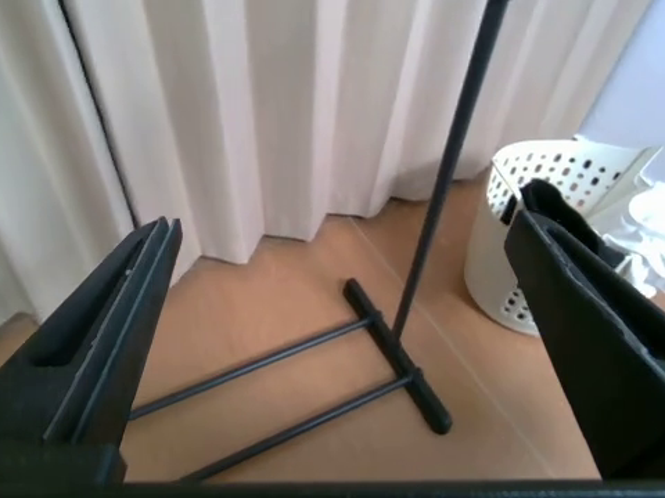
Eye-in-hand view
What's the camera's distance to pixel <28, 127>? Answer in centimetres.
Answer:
74.0
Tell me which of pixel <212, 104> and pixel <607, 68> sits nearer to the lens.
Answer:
pixel <212, 104>
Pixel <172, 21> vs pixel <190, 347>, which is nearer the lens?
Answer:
pixel <172, 21>
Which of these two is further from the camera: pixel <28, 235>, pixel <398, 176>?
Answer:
pixel <398, 176>
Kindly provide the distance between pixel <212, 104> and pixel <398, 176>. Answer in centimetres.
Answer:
63.1
